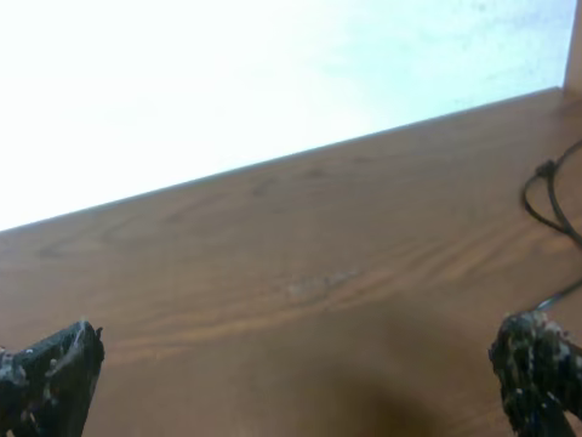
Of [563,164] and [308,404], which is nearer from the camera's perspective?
[308,404]

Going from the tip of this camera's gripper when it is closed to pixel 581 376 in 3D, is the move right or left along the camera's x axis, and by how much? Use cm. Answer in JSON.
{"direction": "right", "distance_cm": 5.1}

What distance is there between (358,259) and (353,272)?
0.021 meters

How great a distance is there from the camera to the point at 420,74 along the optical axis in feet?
2.081

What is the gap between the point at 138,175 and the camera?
0.653 m

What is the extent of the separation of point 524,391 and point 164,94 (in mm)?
603

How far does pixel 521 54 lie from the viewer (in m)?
0.643

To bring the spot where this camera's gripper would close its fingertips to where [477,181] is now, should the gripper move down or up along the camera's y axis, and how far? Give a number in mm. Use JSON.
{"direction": "up", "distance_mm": 83}

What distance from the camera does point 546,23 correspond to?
0.622 metres

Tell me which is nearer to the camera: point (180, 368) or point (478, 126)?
point (180, 368)

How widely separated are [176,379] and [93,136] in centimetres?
41.8

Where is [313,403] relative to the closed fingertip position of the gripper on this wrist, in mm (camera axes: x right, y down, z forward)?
(19, 117, 227)

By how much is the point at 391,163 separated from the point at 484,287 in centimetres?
26.1

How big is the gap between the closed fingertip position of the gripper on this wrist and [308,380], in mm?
267

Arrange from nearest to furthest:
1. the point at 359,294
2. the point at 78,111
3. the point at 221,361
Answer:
the point at 221,361 → the point at 359,294 → the point at 78,111

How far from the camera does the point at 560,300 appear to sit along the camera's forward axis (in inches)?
13.85

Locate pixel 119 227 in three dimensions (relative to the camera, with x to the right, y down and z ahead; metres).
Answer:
(-0.263, 0.014, 0.601)

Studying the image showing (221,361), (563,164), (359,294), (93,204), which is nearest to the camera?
(221,361)

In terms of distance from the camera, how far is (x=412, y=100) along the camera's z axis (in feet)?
2.156

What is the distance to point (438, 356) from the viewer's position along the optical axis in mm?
334

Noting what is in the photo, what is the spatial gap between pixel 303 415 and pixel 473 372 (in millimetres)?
141

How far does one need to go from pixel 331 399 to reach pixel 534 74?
2.124 feet

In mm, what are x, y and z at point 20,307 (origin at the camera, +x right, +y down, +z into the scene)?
(-344, 113, 494)

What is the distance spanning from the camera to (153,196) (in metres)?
0.657

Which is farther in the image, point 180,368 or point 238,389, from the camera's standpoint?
point 180,368

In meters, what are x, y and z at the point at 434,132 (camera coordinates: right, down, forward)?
(0.234, -0.139, 0.639)

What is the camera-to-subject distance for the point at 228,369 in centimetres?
36.4
